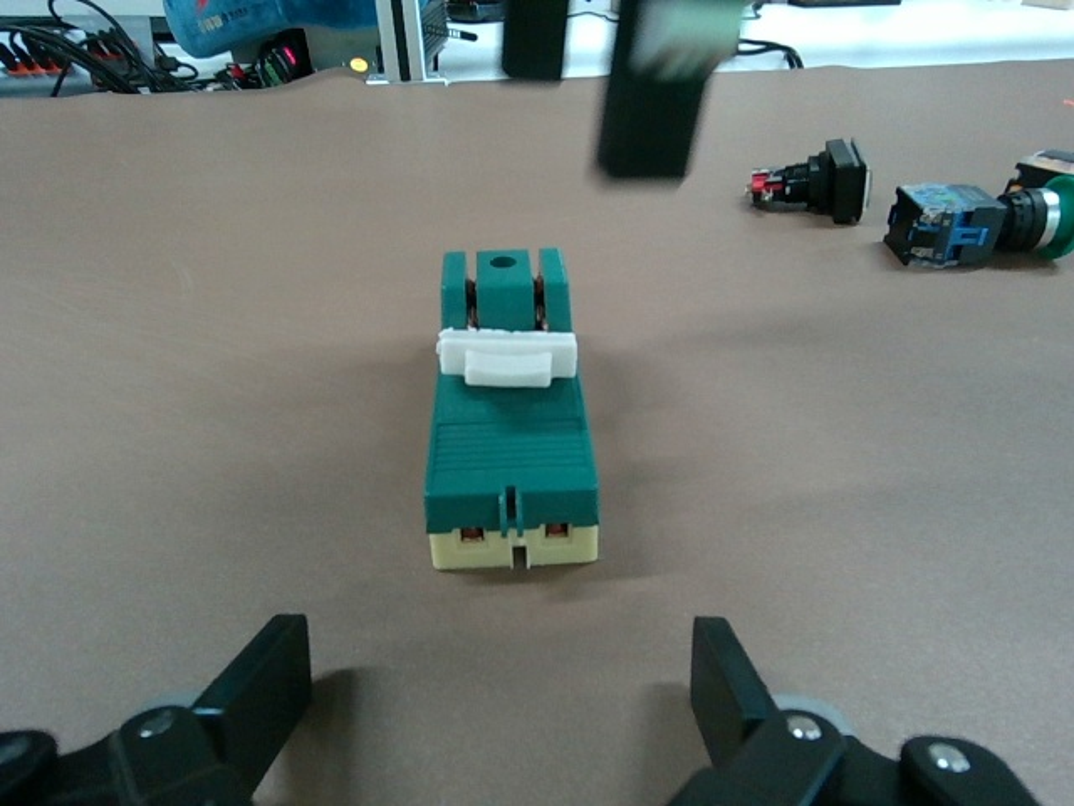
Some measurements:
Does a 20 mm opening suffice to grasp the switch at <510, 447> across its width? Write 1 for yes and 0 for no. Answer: 0
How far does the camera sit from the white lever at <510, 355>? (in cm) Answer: 17.7 cm
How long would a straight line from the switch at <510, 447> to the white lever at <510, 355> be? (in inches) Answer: 1.0 in
